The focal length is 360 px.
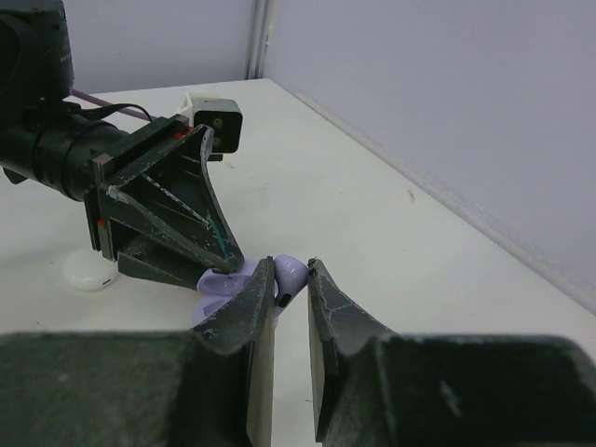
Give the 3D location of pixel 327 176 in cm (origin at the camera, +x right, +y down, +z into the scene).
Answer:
(4.7, -7.6, 57.7)

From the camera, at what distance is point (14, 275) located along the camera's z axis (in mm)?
338

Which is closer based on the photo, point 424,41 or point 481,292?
point 481,292

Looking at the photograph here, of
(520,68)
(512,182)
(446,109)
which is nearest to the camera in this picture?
(520,68)

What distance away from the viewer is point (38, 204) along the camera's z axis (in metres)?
0.41

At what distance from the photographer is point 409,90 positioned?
581 millimetres

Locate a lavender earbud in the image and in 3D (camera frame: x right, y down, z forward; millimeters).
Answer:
(291, 272), at (-3, 19, 142)

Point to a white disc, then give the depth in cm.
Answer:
(89, 274), 34.1 cm

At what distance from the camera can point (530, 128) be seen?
468 millimetres

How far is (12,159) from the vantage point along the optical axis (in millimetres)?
235

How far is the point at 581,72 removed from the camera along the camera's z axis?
0.41m

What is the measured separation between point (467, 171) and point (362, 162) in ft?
0.56

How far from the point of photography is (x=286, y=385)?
31.7 cm

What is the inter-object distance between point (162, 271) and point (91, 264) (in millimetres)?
178

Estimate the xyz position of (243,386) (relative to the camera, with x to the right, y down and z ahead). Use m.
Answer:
(-0.008, 0.023, 0.053)

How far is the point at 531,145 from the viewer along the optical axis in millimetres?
473

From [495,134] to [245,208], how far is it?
0.36 m

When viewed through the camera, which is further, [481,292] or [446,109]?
[446,109]

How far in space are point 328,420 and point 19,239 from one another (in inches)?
16.33
